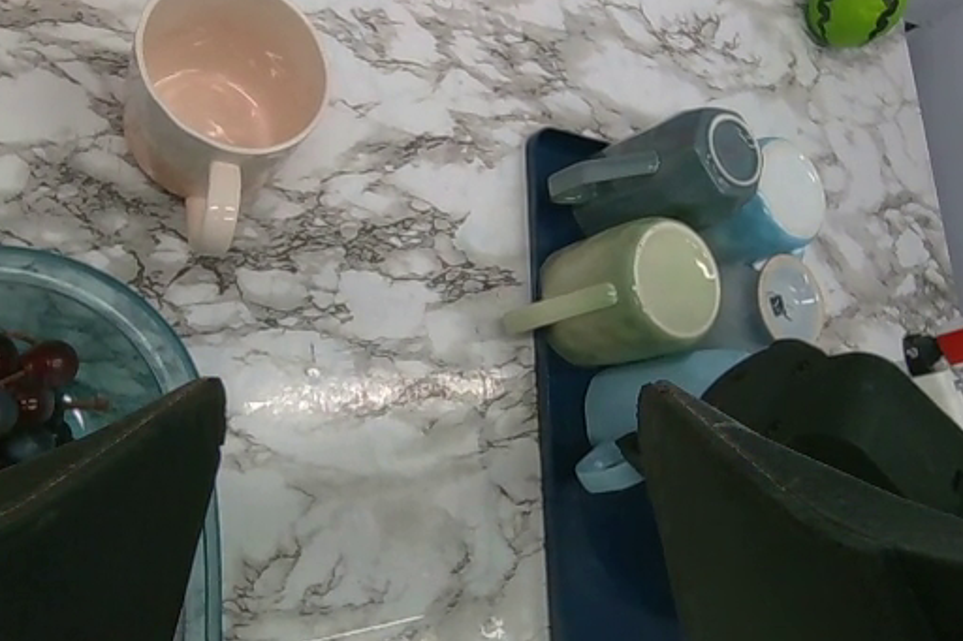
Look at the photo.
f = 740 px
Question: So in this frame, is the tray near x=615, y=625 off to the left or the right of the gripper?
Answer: right

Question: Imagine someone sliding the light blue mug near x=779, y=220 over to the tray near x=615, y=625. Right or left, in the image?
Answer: left

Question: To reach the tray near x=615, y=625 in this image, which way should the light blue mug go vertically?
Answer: down

